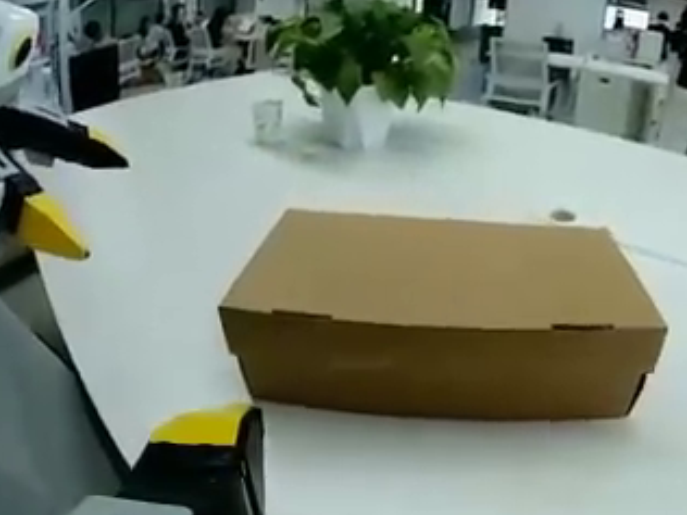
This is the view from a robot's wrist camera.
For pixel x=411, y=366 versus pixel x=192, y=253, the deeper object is pixel x=192, y=253.
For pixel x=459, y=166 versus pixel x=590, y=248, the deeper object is pixel x=459, y=166.
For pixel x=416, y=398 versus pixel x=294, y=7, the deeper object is pixel x=294, y=7.
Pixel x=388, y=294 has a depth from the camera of 0.305 metres.
